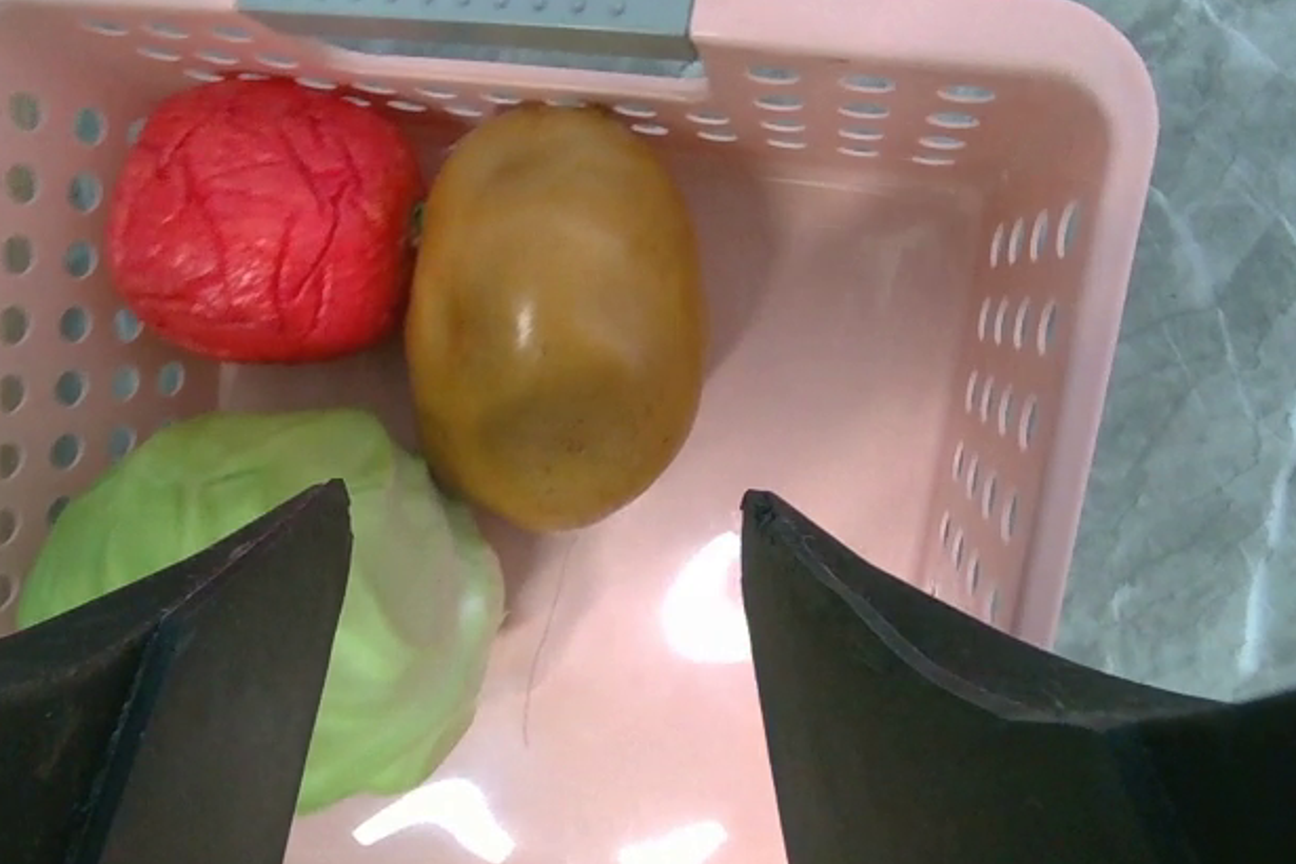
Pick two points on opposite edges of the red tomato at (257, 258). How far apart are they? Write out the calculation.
Actual size ~ 5.9 cm
Edge pixels: (243, 360), (282, 83)
Size in the image = sqrt((282 - 243)**2 + (360 - 83)**2) = 280 px
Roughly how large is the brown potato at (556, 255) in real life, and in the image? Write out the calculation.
Actual size ~ 8.5 cm
Edge pixels: (556, 108), (556, 529)
Size in the image = 529 - 108 = 421 px
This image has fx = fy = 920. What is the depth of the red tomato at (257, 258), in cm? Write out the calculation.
Depth = focal length * actual size / size in the image = 920 * 5.9 / 280 = 19.4 cm
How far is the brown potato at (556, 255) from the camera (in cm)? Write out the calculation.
Depth = focal length * actual size / size in the image = 920 * 8.5 / 421 = 18.6 cm
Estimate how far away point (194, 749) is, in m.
0.09
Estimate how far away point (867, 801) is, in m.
0.08
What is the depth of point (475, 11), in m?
0.14
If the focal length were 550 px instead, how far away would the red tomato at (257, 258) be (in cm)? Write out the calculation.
Depth = focal length * actual size / size in the image = 550 * 5.9 / 280 = 11.6 cm
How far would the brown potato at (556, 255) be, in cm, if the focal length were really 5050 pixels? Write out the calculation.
Depth = focal length * actual size / size in the image = 5050 * 8.5 / 421 = 102.0 cm
